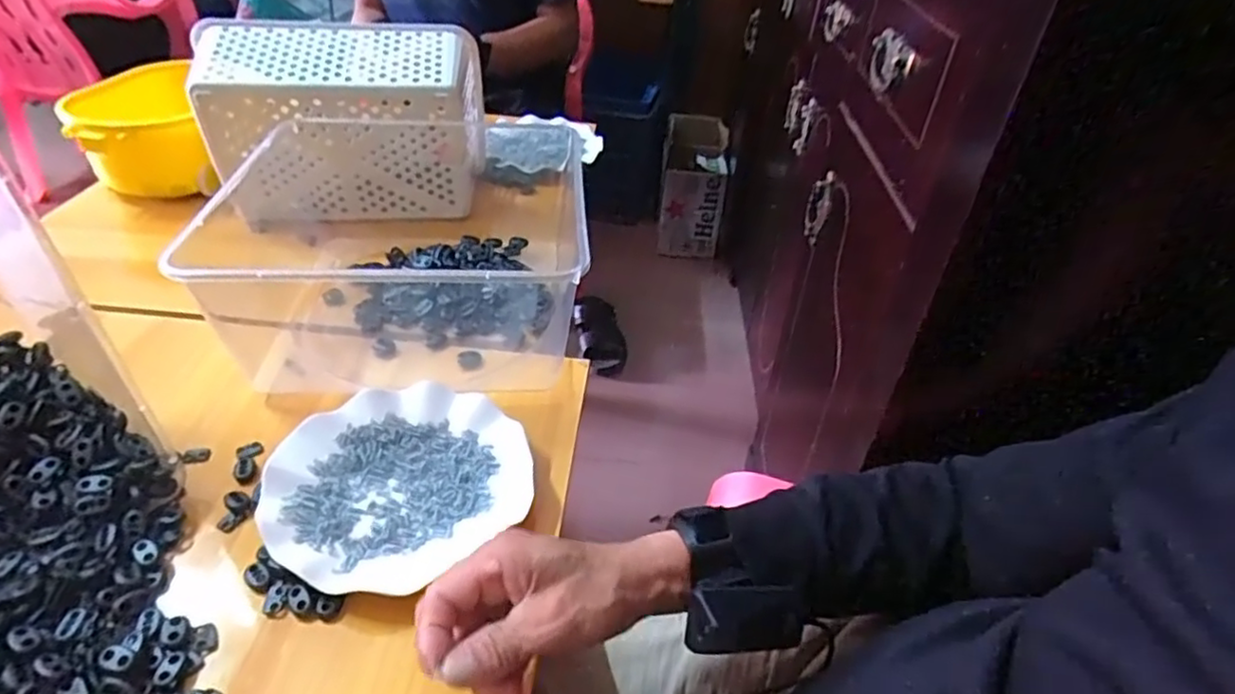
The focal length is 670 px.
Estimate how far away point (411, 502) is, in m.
0.474
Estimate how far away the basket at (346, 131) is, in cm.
76.4
